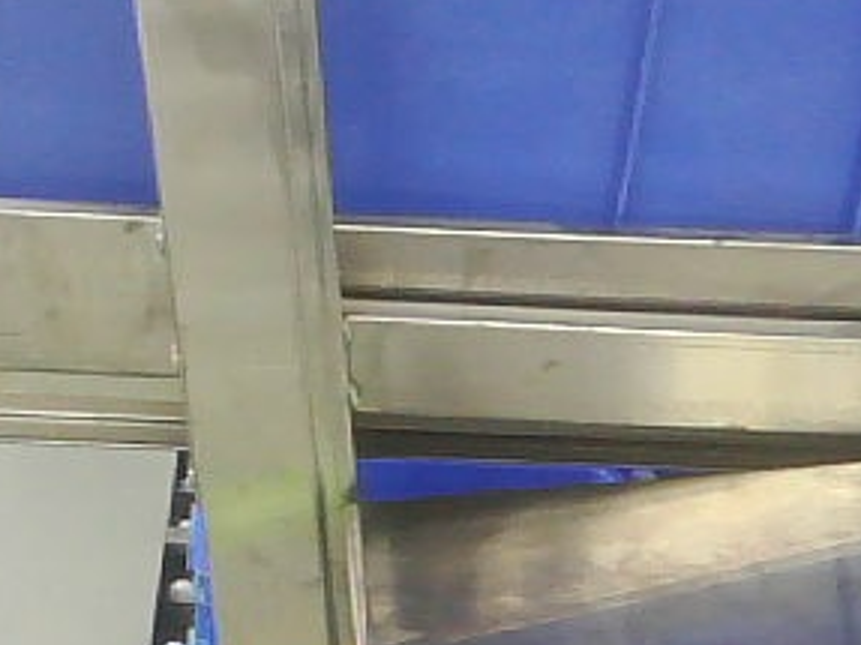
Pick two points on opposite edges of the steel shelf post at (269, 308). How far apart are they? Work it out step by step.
True size ≈ 6.1 cm
Edges: (177, 318), (339, 302)
Size in pixels = √((339 - 177)² + (318 - 302)²) = 163 px
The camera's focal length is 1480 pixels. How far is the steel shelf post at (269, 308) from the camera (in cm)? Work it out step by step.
Distance from the camera = focal length · true size / size in pixels = 1480 · 6.1 / 163 = 55.4 cm
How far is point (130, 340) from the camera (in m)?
0.607
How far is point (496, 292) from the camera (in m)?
0.609
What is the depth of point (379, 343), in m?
0.574
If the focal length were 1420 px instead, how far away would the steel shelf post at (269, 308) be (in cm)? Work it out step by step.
Distance from the camera = focal length · true size / size in pixels = 1420 · 6.1 / 163 = 53.1 cm
